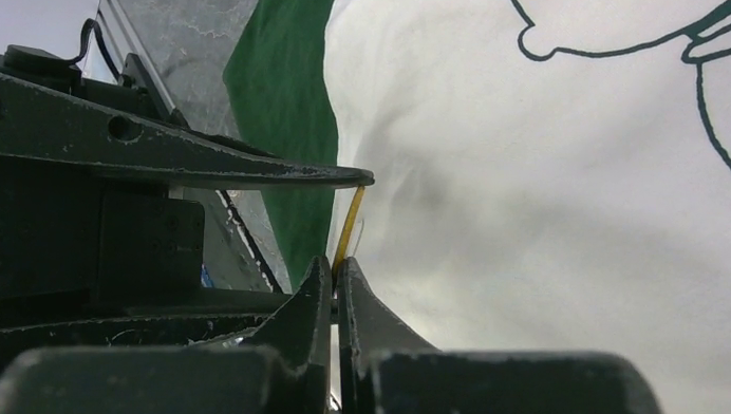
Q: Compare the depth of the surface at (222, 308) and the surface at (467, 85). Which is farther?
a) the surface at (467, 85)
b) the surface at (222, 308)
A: a
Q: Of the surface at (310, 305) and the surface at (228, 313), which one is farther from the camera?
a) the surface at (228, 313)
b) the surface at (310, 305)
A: a
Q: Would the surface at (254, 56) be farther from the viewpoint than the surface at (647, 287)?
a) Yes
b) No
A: a
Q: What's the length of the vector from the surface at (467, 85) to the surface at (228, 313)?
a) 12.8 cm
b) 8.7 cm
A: a
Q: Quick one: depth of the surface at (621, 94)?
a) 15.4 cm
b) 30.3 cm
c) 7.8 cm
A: a
